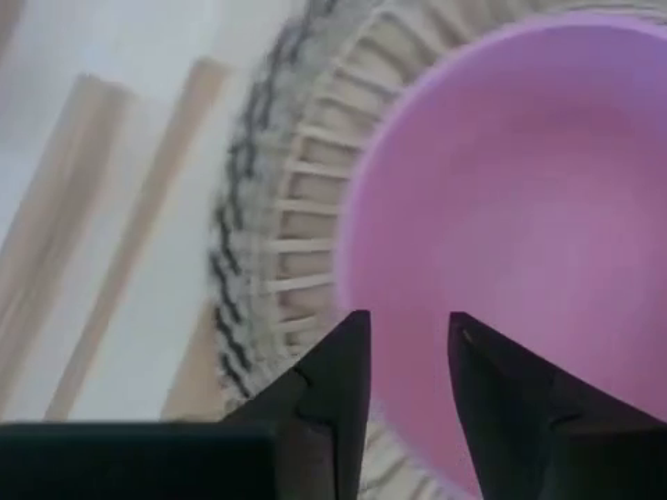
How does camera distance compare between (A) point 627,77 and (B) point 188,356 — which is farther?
(B) point 188,356

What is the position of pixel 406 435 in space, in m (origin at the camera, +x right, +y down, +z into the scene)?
(0.020, 0.051, 0.122)

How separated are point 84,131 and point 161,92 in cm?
3.7

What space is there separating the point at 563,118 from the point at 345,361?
136 mm

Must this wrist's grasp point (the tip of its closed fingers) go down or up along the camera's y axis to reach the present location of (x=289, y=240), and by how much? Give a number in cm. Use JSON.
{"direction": "up", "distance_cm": 2.3}

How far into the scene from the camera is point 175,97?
0.665 ft

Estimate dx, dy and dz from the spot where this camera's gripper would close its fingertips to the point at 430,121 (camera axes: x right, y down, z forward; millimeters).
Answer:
(11, -59, 31)

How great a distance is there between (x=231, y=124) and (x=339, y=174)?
0.173 feet

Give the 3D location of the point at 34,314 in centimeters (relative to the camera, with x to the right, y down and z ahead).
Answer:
(-12.5, 2.7, 19.7)

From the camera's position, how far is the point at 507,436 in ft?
0.226

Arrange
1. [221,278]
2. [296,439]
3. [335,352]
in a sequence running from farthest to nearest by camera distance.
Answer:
[221,278], [335,352], [296,439]

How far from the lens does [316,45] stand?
0.201 meters

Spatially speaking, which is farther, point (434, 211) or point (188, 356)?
point (188, 356)

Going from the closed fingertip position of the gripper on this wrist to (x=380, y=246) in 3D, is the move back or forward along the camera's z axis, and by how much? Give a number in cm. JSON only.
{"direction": "forward", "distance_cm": 3.5}

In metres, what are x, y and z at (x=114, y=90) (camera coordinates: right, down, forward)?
(-0.095, -0.069, 0.203)

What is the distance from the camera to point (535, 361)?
0.074 m

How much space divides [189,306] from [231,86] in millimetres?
98

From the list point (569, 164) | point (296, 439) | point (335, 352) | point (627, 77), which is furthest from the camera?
point (569, 164)

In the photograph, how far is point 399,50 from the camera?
0.202 metres

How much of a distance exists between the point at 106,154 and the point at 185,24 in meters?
0.068

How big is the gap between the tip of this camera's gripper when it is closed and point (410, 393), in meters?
0.037

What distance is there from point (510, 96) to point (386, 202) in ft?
0.187

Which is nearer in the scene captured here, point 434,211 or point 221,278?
point 434,211

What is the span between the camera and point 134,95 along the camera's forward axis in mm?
203

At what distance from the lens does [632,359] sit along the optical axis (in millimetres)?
166

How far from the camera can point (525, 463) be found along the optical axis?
63 mm

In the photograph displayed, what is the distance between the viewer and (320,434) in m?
0.051
